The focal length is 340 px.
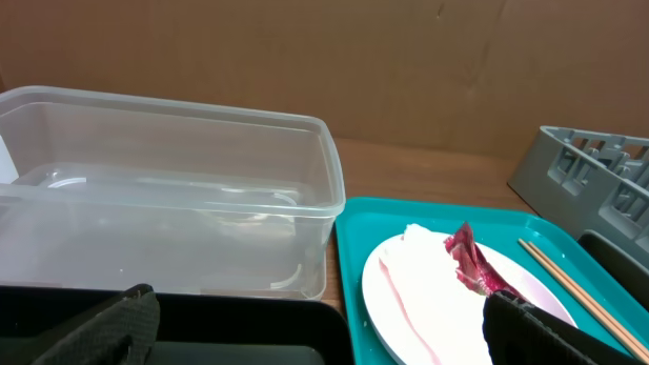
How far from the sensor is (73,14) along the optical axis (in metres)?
0.501

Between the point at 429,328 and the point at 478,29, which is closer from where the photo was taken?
the point at 429,328

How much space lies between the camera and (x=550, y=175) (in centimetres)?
48.9

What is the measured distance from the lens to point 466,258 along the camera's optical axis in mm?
335

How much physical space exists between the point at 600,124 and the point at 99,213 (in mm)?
810

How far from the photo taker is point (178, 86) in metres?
0.563

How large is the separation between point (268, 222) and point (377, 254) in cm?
13.6

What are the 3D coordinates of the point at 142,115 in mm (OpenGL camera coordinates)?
(-195, 72, -364)

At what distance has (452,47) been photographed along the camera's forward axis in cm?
55.6

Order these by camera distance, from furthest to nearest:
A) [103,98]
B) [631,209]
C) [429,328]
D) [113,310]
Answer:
1. [631,209]
2. [103,98]
3. [429,328]
4. [113,310]

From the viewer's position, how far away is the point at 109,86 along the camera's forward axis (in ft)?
1.834

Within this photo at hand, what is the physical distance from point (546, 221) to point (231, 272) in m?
0.406

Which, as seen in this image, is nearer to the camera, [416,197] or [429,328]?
[429,328]

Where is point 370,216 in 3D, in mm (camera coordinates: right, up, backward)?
(57, -41, -420)

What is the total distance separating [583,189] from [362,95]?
1.136ft

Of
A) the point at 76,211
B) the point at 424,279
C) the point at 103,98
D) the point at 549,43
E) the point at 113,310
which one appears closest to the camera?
the point at 113,310

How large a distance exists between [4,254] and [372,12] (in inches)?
20.27

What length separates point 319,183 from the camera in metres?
0.352

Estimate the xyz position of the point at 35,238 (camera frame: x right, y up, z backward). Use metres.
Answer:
(-0.198, -0.038, -0.230)

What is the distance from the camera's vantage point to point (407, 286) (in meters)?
0.321

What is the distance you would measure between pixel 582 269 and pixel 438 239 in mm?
181

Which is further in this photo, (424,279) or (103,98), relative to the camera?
(103,98)

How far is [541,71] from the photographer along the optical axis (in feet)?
1.921
